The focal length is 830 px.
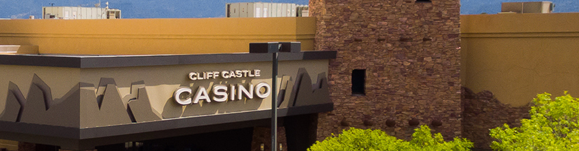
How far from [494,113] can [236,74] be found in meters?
13.0

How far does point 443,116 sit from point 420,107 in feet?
3.76

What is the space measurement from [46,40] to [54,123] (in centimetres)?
2153

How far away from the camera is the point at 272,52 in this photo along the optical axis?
22918 mm

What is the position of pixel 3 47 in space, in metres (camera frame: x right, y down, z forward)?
(-16.67, -1.62, 47.18)

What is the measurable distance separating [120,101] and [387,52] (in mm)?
13311

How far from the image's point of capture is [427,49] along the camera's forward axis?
36.9 metres

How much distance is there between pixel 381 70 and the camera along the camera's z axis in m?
36.8

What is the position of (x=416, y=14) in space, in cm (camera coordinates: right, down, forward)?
(543, -264, 3655)

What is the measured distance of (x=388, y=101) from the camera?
37042mm

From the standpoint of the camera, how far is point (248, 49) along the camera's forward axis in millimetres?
40435

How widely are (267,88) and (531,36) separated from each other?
12.0 m

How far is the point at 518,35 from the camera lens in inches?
1476

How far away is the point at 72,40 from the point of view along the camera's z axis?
46672 millimetres

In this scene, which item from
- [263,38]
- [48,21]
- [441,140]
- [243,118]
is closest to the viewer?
[441,140]

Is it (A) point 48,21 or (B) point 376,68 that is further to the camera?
(A) point 48,21

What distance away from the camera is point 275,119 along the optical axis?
76.2 feet

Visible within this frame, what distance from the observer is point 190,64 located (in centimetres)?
3025

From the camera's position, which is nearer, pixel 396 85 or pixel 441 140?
pixel 441 140

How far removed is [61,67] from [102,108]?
1951 millimetres

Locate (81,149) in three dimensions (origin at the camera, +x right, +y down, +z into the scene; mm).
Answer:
(-7094, 2531, 27808)

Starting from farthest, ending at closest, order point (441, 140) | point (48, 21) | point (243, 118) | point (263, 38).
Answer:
1. point (48, 21)
2. point (263, 38)
3. point (243, 118)
4. point (441, 140)

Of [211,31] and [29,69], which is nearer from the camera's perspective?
[29,69]
